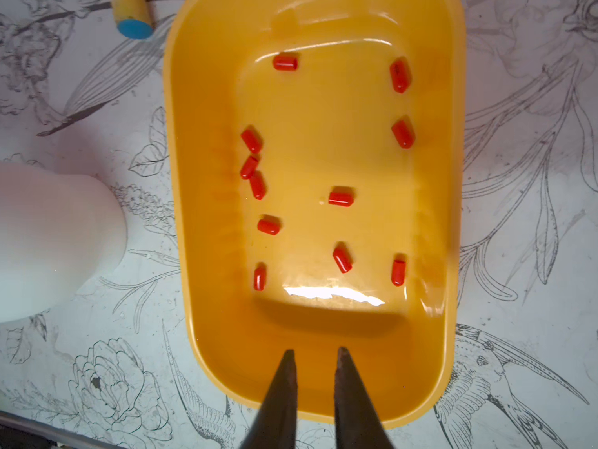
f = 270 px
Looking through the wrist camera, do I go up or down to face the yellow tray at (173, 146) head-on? up
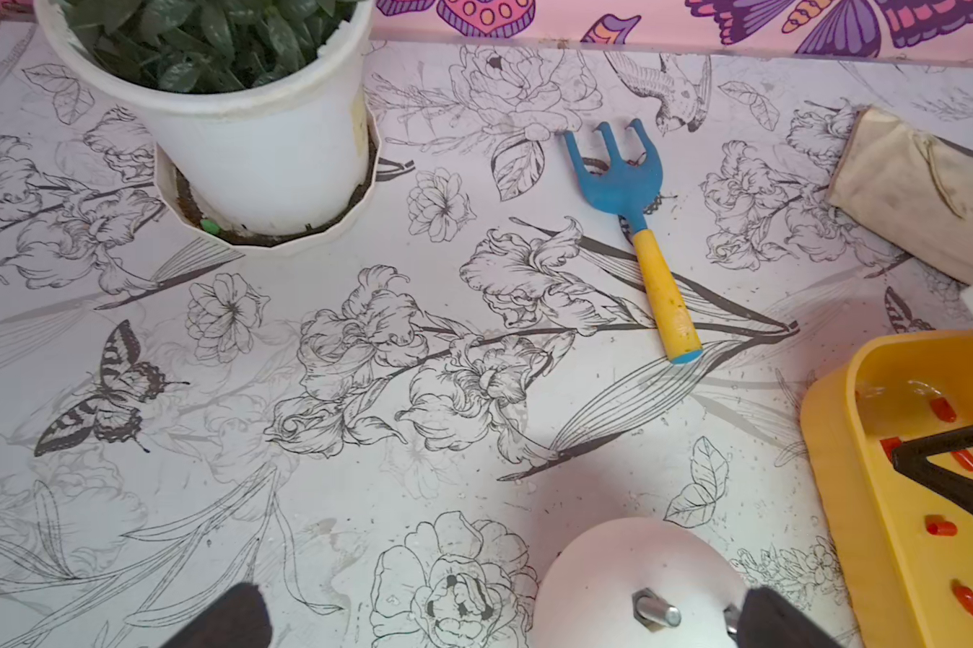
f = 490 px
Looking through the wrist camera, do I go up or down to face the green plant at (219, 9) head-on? up
